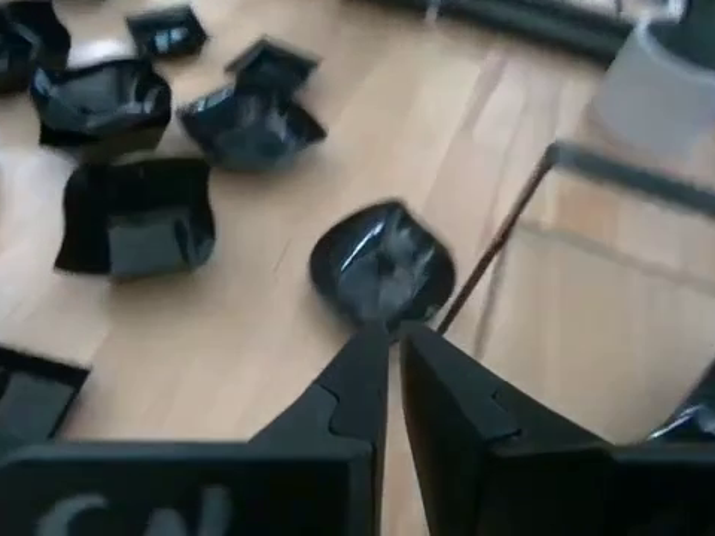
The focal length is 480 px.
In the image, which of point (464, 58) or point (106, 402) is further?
point (464, 58)

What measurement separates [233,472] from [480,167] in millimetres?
390

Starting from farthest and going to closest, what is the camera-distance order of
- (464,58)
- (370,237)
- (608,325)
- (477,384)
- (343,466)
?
1. (464,58)
2. (370,237)
3. (608,325)
4. (477,384)
5. (343,466)

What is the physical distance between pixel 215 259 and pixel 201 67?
8.06 inches

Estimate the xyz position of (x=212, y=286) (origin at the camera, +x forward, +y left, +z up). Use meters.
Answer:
(0.306, 0.093, -0.012)

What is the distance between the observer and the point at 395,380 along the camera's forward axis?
0.941ft

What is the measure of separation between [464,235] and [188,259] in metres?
0.192

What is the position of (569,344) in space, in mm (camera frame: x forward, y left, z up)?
(150, -64, -23)

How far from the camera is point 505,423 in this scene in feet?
0.206

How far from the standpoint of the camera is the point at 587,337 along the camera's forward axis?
0.152m

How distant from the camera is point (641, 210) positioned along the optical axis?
0.392 metres

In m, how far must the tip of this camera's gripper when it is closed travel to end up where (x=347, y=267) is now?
0.190

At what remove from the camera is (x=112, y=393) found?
0.263 m

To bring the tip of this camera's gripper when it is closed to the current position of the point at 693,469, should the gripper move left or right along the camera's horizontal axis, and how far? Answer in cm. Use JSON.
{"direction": "right", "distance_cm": 1.7}

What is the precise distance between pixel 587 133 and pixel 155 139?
0.364 metres

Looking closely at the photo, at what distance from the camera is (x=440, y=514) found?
0.077 m

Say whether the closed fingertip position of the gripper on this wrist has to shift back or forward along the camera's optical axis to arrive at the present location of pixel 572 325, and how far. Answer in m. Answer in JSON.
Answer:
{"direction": "forward", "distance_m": 0.044}

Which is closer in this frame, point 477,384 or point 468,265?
point 477,384

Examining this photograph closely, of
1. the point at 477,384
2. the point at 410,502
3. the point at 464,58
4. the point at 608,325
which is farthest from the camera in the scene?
the point at 464,58

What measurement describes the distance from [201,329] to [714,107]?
42.5 centimetres

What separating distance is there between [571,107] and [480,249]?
0.204 m

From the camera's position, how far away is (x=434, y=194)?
37.4cm

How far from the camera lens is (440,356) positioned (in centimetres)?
8.5

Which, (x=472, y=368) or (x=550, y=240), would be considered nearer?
(x=472, y=368)

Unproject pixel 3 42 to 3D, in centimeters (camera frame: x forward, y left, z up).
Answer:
(36.8, 27.9, 17.8)

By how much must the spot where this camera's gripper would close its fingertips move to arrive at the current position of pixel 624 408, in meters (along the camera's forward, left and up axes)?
(0.031, -0.070, -0.022)

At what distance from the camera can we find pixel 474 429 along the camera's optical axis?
6.2 cm
